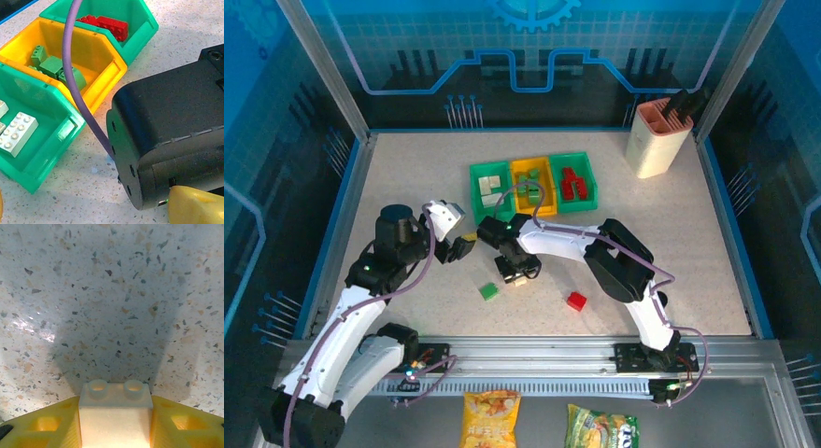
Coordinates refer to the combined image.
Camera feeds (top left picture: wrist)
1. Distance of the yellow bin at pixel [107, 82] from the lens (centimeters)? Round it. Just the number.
37
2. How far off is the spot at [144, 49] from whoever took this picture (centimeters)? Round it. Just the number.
47
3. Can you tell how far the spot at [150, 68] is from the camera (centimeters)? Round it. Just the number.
44
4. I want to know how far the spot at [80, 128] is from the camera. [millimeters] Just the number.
333
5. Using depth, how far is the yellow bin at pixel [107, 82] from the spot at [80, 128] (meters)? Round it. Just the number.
0.09
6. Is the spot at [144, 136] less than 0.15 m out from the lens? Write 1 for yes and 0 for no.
1
